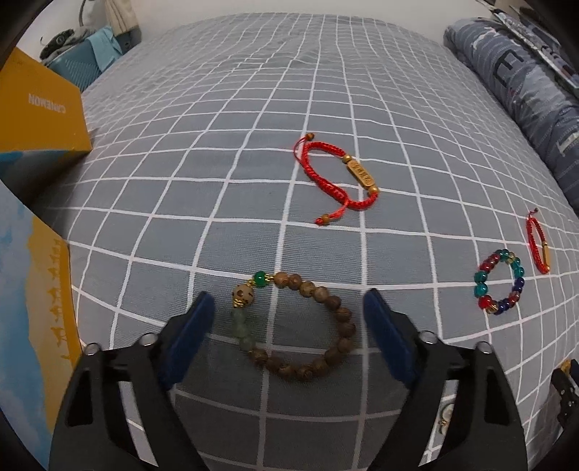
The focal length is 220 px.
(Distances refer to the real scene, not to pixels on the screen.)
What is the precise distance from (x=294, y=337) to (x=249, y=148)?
0.504 feet

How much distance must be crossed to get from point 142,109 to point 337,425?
42.8 cm

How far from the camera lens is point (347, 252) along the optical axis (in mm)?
128

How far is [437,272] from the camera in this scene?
0.120 meters

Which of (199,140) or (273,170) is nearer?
(273,170)

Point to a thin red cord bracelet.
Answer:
(539, 246)

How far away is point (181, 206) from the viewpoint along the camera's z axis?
0.485 ft

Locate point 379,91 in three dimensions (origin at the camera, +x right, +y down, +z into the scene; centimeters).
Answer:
(14.1, -22.5, 26.8)

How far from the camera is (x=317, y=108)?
8.78 inches

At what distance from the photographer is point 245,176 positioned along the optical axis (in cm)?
16.2

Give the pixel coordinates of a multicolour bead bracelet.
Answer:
(499, 283)

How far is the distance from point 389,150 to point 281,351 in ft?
0.626

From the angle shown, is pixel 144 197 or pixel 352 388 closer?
pixel 352 388

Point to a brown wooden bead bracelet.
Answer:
[340,315]

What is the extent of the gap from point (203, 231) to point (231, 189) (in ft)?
0.126

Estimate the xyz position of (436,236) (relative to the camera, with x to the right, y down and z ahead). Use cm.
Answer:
(10.7, -0.1, 13.4)

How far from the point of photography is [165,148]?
0.186 m

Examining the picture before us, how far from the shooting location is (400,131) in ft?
0.672

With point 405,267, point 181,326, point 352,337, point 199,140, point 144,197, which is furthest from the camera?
point 199,140

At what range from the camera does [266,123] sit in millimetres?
203
